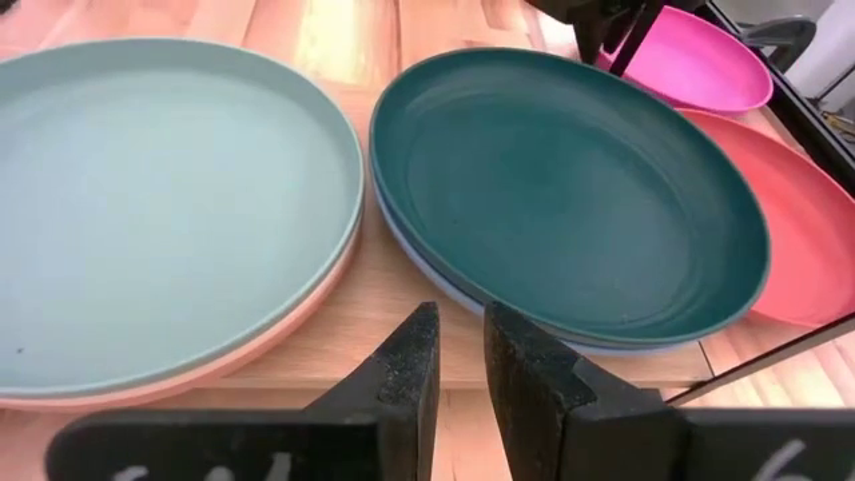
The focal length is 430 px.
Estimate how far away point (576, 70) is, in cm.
27.6
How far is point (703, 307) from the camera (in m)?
0.195
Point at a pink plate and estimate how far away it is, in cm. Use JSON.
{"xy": [806, 205], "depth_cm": 33.2}
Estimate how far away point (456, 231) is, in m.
0.211
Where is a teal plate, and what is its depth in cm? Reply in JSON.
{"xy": [575, 205], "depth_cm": 23.7}
